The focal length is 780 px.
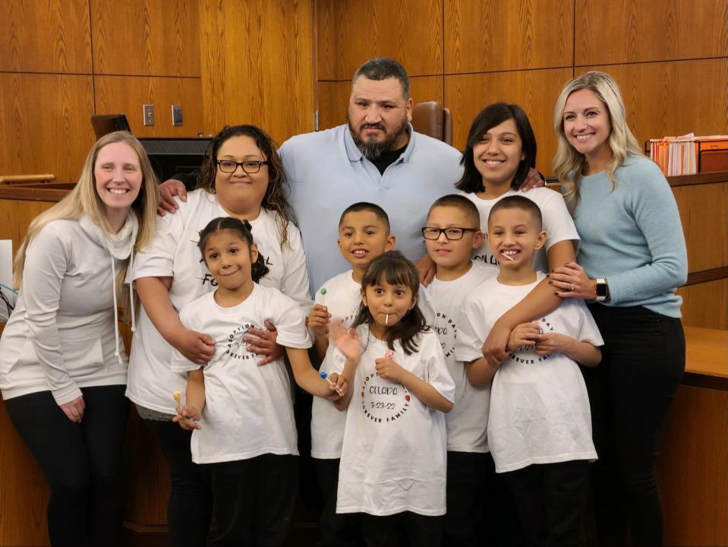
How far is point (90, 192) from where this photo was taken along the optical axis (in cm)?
246

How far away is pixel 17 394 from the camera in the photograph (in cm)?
244

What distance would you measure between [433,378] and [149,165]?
115 cm

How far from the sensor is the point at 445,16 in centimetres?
723

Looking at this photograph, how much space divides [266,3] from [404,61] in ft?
4.64

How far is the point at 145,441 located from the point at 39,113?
4.37m

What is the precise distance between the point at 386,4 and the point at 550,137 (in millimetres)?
2184

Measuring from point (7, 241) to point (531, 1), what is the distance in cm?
518

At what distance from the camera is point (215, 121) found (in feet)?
23.6

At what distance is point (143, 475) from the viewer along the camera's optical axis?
2896 mm

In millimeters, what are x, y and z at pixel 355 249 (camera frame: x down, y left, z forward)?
(-72, 25, 2355)

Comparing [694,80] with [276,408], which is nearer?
[276,408]

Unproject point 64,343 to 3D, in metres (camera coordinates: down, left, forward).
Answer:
(0.22, 0.95, 2.48)

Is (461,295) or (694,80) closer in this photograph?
(461,295)

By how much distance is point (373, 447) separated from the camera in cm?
220

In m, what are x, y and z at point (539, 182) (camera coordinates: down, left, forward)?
(-0.29, -0.56, 2.49)

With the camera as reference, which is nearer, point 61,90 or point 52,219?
point 52,219

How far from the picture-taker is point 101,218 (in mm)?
2457

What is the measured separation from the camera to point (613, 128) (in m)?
2.41

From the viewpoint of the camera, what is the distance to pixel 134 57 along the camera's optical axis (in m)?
6.66

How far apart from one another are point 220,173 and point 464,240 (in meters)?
0.80
